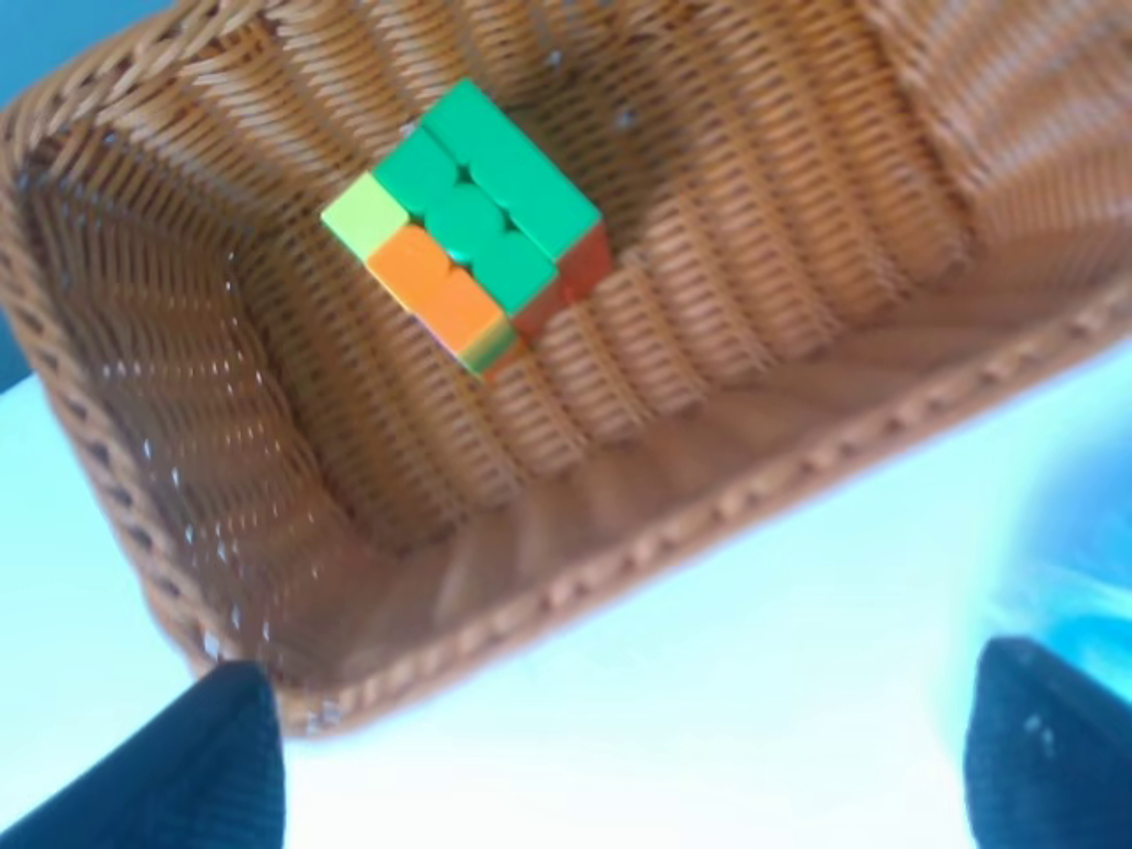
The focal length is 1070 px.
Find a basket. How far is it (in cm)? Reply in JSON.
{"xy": [867, 202], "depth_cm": 35.2}
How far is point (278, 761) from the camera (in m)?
0.121
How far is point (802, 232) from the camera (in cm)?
35.3
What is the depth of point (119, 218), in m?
0.313
